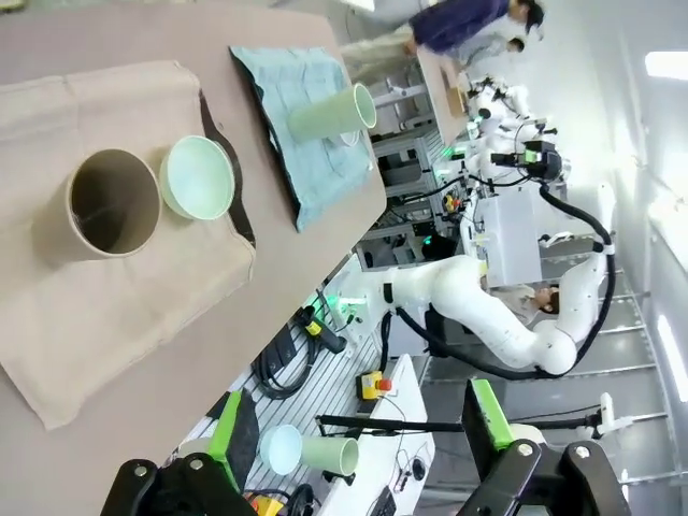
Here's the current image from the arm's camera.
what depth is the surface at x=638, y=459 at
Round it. Around 222 centimetres.
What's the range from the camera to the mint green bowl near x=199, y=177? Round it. That's 49 centimetres.
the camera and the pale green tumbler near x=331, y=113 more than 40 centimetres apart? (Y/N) Y
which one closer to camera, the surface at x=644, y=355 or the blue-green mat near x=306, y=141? The blue-green mat near x=306, y=141 sits closer.
